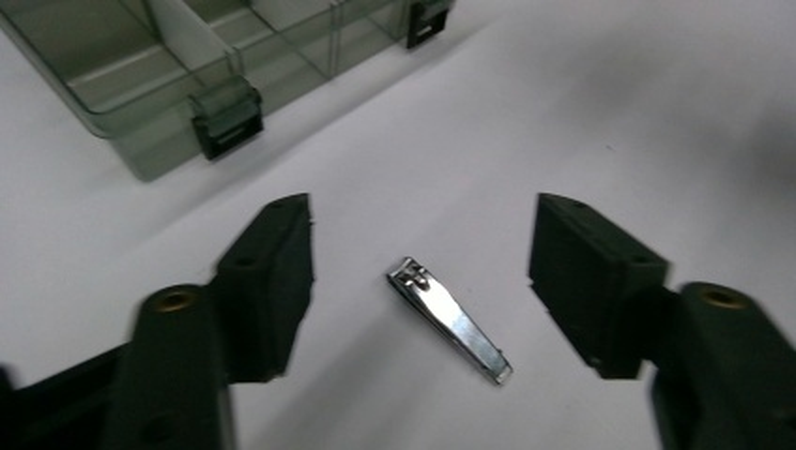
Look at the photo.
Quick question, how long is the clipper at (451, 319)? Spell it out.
Six centimetres.
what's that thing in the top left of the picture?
a see-through plastic compartment box
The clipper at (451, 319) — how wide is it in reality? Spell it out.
One centimetre.
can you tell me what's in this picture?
a silver nail clipper lies on a white surface between two black gripper fingers, with part of a clear greenish plastic compartment box at the top left.
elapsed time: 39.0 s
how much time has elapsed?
39.0 seconds have elapsed.
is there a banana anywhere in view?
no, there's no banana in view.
